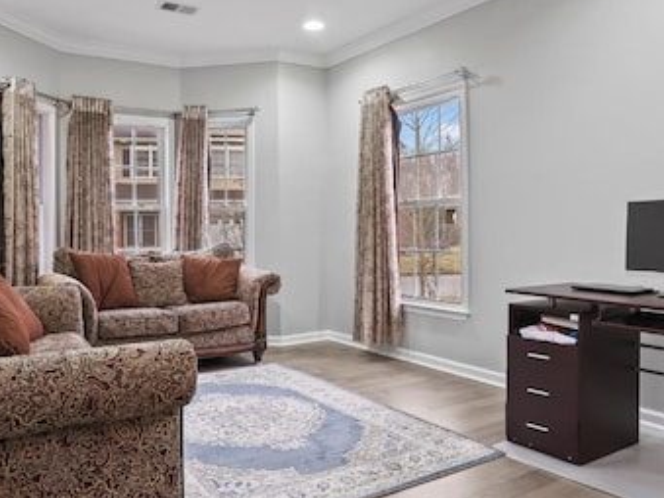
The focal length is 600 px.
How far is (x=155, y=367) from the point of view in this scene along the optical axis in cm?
193

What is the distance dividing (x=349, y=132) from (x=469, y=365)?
244 centimetres

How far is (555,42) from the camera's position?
152 inches

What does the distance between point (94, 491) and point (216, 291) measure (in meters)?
3.32

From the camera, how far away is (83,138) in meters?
5.41

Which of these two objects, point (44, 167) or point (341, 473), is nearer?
point (341, 473)

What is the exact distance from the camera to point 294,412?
12.2ft

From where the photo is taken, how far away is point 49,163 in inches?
209

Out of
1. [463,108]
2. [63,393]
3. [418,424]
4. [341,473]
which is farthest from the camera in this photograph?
[463,108]

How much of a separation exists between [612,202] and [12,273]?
4.26 m

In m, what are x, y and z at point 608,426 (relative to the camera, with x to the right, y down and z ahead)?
(1.37, 0.87, 3.07)

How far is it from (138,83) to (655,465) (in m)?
5.13

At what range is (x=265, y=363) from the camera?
5.05 meters

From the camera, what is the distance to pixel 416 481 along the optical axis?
2761 millimetres

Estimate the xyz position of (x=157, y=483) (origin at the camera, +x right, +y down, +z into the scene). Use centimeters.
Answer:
(-57, 76, 204)

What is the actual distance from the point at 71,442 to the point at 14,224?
3.34 m

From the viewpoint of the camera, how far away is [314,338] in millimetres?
6023

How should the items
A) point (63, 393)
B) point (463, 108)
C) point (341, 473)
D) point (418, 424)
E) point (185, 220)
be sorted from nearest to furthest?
point (63, 393) → point (341, 473) → point (418, 424) → point (463, 108) → point (185, 220)

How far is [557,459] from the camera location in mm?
2997

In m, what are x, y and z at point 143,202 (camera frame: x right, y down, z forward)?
(-1.87, -0.47, 5.99)

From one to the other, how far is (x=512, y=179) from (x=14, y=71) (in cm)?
403

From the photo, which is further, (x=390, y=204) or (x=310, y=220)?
(x=310, y=220)

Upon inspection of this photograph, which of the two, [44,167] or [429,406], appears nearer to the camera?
[429,406]
